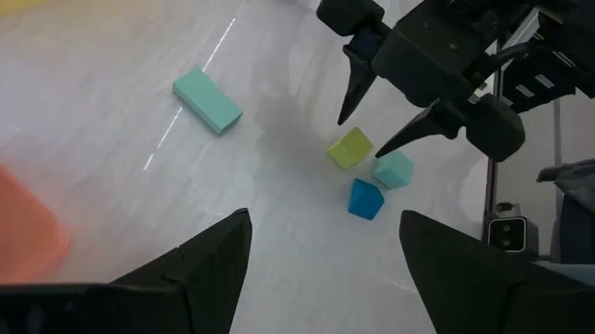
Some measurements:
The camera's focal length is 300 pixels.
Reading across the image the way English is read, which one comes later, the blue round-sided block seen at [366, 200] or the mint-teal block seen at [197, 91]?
The blue round-sided block.

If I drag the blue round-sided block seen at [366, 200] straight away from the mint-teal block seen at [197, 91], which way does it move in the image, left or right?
Right.

